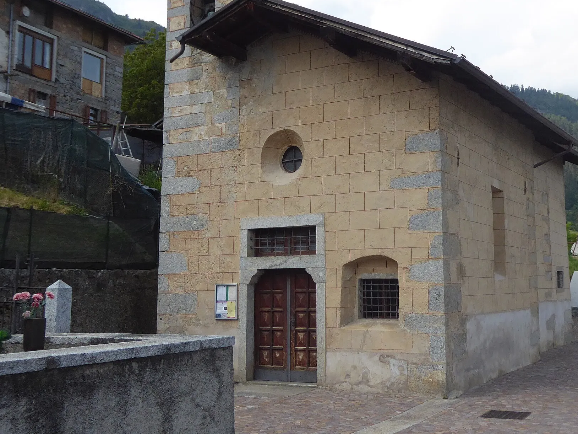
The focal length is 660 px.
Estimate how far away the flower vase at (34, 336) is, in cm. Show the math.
Edge pixels: (34, 318), (34, 350)
Actual size ≈ 30.0 cm
Size in the image = 350 - 318 = 32 px
Distance from the camera = focal length × actual size / size in the image = 660 × 30.0 / 32 = 618.8 cm
